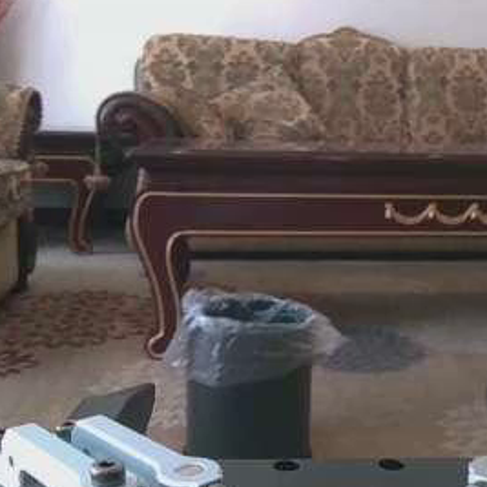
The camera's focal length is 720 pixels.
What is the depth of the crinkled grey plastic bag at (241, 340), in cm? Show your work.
True size ≈ 26.6 cm
Endpoints: (175, 335), (337, 348)
Size in pixels = √((337 − 175)² + (348 − 335)²) = 163 px
Distance = focal length × true size / size in pixels = 720 × 26.6 / 163 = 117.5 cm
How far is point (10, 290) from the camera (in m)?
2.161
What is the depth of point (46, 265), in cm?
269.5
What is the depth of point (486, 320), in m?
2.134
